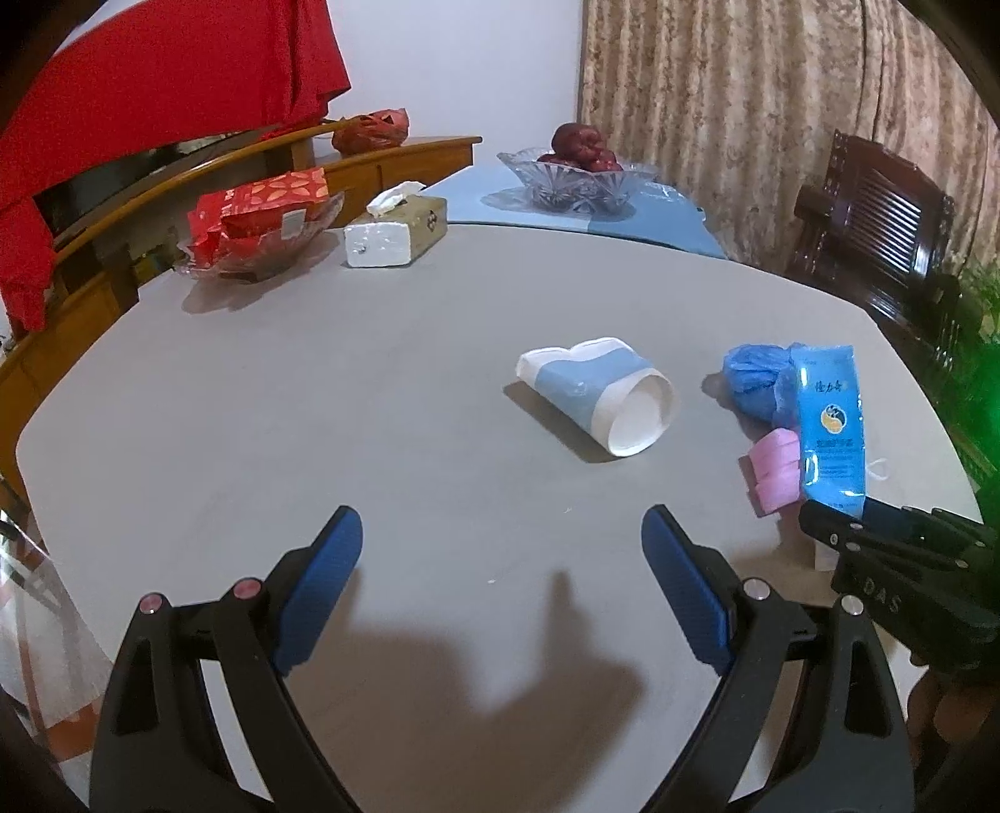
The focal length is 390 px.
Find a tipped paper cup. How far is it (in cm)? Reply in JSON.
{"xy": [600, 394], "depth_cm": 18.7}
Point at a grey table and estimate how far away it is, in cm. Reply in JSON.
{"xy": [313, 388], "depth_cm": 25.6}
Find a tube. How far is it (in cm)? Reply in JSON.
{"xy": [829, 426], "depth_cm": 16.1}
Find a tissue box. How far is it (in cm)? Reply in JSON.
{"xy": [394, 232], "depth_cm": 37.3}
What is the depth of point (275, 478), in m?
0.20
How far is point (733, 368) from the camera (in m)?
0.22
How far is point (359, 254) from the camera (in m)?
0.40
